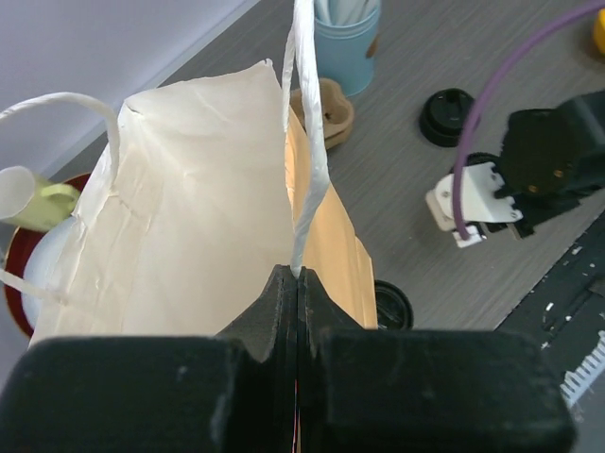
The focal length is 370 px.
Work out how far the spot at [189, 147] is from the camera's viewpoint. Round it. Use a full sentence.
From the lens, the spot at [189, 147] is about 27 centimeters away.
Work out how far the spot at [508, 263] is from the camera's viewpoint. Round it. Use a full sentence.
From the lens, the spot at [508, 263] is about 54 centimeters away.
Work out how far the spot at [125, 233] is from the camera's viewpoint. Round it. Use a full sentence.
From the lens, the spot at [125, 233] is about 24 centimeters away.
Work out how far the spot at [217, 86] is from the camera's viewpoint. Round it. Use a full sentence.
From the lens, the spot at [217, 86] is about 23 centimeters away.
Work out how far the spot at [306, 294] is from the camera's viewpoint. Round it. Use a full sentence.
From the lens, the spot at [306, 294] is about 11 centimeters away.
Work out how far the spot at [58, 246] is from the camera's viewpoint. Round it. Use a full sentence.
From the lens, the spot at [58, 246] is about 58 centimeters away.
